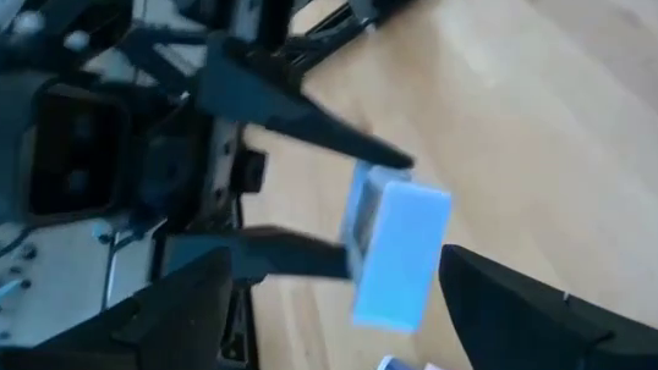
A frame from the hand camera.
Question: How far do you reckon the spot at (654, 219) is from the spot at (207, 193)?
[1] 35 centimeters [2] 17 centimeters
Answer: 1

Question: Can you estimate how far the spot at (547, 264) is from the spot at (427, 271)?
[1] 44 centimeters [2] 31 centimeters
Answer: 2

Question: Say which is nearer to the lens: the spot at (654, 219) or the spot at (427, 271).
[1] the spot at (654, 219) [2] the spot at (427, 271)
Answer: 2

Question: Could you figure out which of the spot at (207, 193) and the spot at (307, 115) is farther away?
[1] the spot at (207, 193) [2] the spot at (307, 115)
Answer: 1

